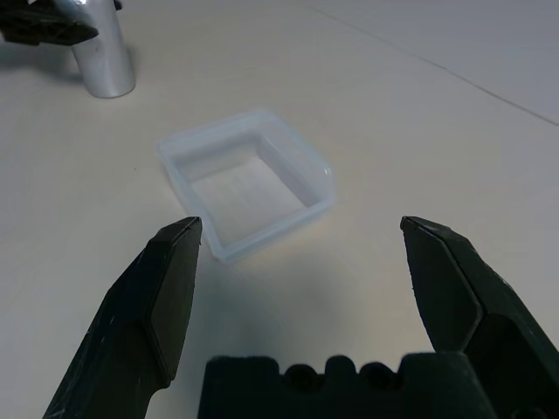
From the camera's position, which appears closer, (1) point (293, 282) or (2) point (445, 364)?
(2) point (445, 364)

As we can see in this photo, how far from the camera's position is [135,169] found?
300 mm

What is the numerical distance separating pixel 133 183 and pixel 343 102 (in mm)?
238

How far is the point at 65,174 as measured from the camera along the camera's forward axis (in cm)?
29.4

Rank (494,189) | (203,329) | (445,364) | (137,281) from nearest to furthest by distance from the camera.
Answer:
(445,364)
(137,281)
(203,329)
(494,189)

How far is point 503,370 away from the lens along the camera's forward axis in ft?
0.244

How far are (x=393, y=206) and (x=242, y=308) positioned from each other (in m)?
0.148

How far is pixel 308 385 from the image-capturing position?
0.200 ft

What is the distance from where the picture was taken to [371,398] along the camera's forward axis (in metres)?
0.055

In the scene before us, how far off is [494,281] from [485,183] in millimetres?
257

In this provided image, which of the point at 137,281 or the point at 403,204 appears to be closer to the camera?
the point at 137,281

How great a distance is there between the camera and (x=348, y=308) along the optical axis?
0.221m

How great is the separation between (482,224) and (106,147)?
1.086 feet

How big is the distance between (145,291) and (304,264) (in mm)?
171

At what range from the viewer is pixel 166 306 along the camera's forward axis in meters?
0.087

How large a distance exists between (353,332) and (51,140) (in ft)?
1.037

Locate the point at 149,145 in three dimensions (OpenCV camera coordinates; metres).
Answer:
(-0.116, -0.059, 0.323)

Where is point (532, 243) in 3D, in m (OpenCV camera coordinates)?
(0.198, 0.027, 0.260)

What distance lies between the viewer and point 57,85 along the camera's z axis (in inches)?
15.34

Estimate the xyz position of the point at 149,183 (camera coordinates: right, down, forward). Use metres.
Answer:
(-0.104, -0.020, 0.289)

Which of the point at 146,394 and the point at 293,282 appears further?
the point at 293,282

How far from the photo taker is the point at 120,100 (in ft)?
1.222

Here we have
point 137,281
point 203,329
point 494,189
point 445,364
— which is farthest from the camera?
point 494,189
